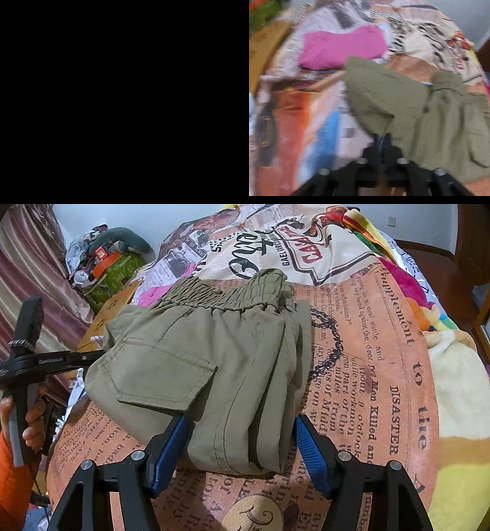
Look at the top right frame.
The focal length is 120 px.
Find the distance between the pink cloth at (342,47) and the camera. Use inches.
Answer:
12.4
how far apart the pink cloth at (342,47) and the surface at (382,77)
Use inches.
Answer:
8.0
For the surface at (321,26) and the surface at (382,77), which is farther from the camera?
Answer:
surface at (321,26)
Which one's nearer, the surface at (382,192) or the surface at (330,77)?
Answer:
surface at (382,192)
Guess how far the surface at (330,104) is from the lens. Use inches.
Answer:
9.1
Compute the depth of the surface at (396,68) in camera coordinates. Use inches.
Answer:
10.3
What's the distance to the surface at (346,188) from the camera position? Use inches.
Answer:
2.0
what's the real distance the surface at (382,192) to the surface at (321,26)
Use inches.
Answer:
19.7
